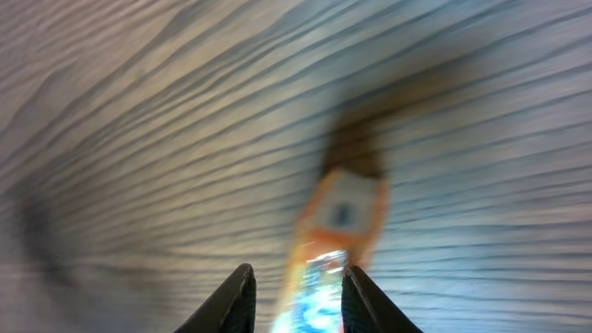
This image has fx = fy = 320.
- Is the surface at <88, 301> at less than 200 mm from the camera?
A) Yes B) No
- B
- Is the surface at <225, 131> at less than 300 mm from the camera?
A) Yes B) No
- A
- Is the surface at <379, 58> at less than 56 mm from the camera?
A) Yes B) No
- B
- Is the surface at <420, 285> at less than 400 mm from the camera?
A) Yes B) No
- A
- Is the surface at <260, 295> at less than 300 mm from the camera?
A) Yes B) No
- A
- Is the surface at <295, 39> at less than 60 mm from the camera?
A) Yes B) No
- B
